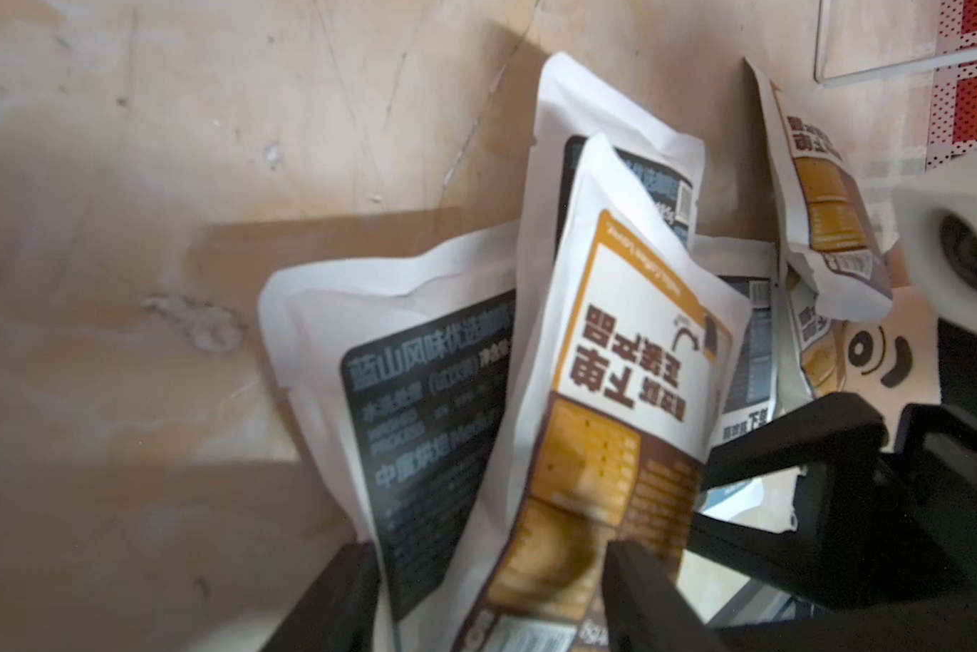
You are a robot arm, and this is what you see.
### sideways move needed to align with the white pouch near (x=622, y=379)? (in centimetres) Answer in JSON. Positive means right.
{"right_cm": 3.0}

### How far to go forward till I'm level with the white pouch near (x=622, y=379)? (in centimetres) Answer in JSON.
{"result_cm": 2.6}

